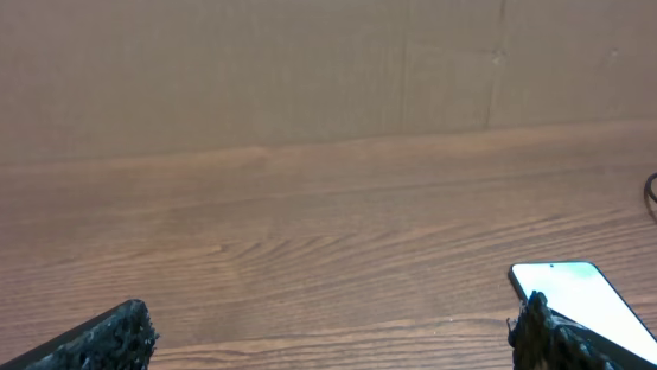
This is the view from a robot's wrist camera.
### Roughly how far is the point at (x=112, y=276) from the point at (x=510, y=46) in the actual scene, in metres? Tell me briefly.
Somewhere around 0.605 metres.

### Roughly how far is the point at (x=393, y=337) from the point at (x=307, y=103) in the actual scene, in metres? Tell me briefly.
Somewhere around 0.402 metres.

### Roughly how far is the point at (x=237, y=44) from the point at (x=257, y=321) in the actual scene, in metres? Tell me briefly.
Somewhere around 0.401 metres.

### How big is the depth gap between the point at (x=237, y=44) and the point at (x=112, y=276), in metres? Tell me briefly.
Close to 0.186 metres.

